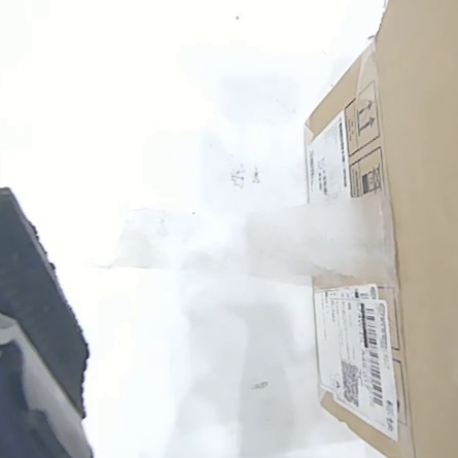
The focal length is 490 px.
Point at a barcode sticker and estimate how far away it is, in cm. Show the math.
Pixel: (352, 330)
Edges: (347, 287), (362, 418)
Size in pixels = √((362 − 347)² + (418 − 287)²) = 132 px
Real size ≈ 7.7 cm
Distance = focal length × real size / size in pixels = 490 × 7.7 / 132 = 28.6 cm
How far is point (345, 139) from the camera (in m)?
0.308
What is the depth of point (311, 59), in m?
0.431
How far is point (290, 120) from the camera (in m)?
0.419
